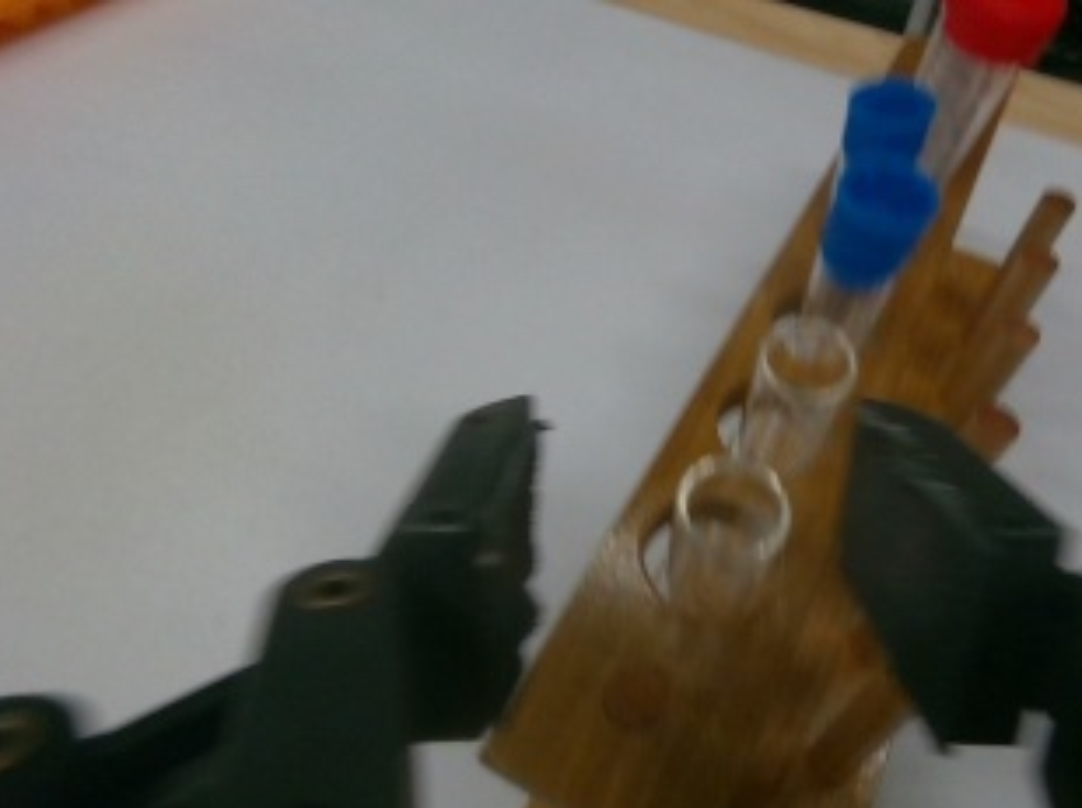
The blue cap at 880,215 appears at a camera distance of 12.8 centimetres.
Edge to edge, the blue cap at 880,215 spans 1.5 centimetres.
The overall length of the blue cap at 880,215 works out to 2.3 centimetres.
